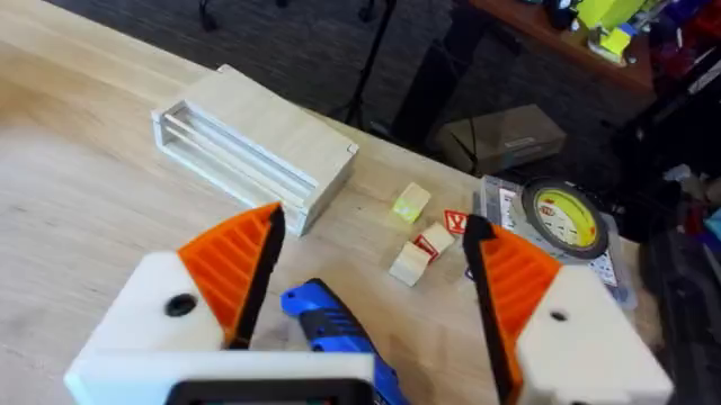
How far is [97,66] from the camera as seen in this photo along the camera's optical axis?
1.589ft

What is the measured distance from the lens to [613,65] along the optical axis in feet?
3.75

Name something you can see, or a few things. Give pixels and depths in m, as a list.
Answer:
- screwdriver [334, 326]: 0.353 m

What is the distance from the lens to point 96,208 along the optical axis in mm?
388

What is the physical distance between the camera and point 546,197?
49.8 centimetres

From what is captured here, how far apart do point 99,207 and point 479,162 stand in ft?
5.14

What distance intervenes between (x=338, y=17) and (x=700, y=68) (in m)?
1.85

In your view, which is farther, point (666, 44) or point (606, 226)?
point (666, 44)

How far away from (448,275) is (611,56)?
104.9 centimetres

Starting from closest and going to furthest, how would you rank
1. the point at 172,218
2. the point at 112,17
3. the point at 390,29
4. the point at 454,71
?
1. the point at 172,218
2. the point at 454,71
3. the point at 112,17
4. the point at 390,29

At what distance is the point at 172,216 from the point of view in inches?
15.96

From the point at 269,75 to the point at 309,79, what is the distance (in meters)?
0.18

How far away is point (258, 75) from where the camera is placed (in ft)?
6.00

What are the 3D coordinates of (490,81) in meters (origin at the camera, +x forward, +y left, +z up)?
(2.375, -0.721, 0.665)

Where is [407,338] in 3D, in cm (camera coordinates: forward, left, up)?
(40.5, -4.1, -13.9)

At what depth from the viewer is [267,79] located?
183.6 cm

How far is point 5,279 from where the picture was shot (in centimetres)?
33.3

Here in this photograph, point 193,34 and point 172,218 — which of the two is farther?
point 193,34
